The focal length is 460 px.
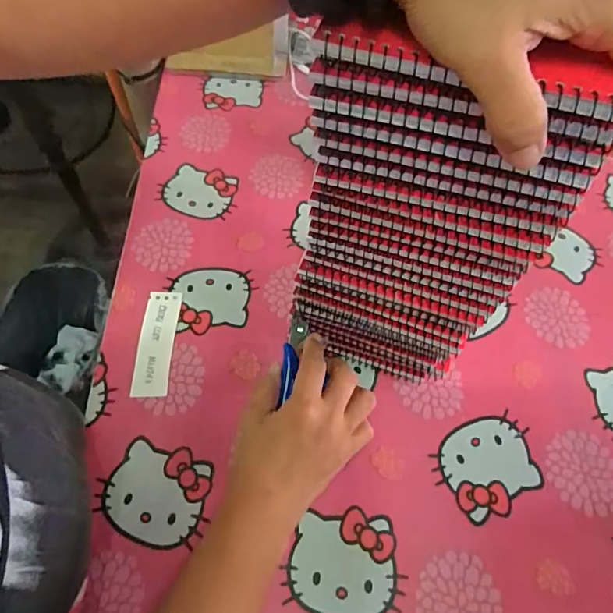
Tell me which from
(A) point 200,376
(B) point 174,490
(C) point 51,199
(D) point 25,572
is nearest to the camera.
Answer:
(D) point 25,572

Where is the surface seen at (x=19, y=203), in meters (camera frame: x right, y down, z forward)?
(-0.958, -0.343, 1.528)

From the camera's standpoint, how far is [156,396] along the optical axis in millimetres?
403

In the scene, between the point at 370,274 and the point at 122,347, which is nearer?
the point at 370,274

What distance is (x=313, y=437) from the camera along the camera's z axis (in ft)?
1.00

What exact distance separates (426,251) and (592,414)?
260mm

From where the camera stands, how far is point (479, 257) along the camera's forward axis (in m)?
0.26

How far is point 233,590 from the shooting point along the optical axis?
268 mm

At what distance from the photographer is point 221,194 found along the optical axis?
521 mm

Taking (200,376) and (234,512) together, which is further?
(200,376)

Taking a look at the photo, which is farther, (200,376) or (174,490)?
(200,376)

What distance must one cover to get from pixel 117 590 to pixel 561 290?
18.86 inches

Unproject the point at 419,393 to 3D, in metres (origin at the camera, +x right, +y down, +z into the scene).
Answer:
(0.102, 0.079, 0.413)

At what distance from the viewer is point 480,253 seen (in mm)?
261

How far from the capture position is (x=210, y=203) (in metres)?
0.51

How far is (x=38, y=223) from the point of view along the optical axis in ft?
4.91

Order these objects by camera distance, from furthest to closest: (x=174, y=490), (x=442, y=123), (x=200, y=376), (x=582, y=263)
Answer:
(x=582, y=263)
(x=200, y=376)
(x=174, y=490)
(x=442, y=123)

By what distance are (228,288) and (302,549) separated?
0.24 meters

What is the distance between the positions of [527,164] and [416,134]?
0.05 meters

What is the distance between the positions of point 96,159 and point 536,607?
5.203 feet

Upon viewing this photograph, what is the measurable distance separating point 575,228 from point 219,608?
19.56 inches

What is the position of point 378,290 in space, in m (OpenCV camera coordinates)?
(0.050, -0.011, 0.319)

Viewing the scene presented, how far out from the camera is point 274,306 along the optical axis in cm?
45.3
